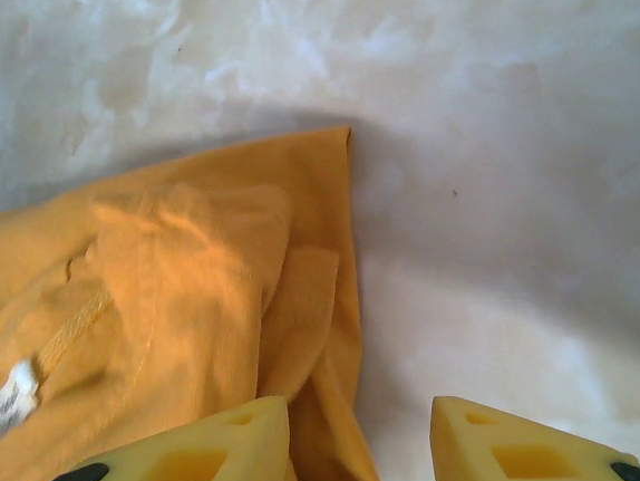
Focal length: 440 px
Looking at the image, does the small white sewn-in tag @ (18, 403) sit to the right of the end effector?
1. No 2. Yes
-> 1.
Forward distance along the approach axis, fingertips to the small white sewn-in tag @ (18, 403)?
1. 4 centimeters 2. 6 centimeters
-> 1.
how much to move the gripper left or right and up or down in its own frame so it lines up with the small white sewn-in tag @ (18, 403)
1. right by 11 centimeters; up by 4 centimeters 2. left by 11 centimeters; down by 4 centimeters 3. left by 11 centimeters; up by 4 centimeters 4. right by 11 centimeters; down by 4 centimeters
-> 2.
